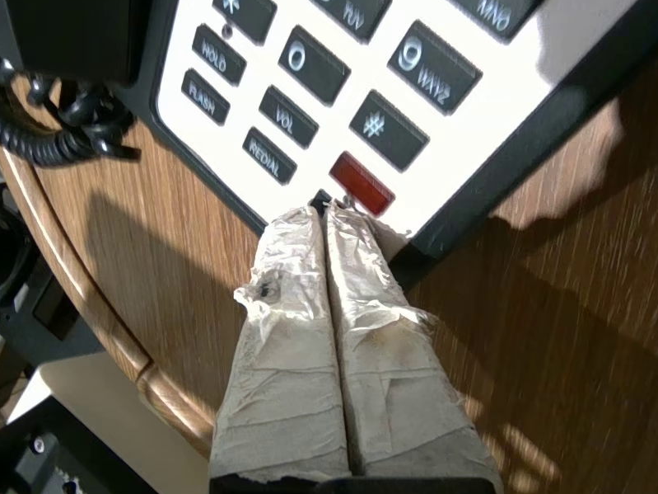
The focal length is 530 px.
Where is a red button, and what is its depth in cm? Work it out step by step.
Position in the image: (348, 172)
Opposite edges: (336, 161), (386, 207)
Apparent size = √((386 − 336)² + (207 − 161)²) = 68 px
Actual size ≈ 1.4 cm
Distance = focal length × actual size ÷ apparent size = 530 × 1.4 ÷ 68 = 10.9 cm
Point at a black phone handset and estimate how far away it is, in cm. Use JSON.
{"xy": [92, 115], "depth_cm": 15.8}
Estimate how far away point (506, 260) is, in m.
0.14
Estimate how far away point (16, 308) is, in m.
0.57
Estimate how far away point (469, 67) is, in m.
0.09
